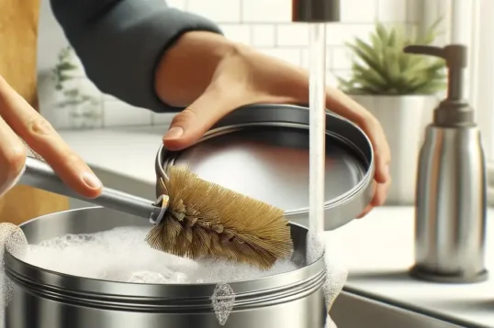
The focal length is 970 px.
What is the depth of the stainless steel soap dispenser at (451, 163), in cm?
88.4
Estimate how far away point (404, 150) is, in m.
1.333
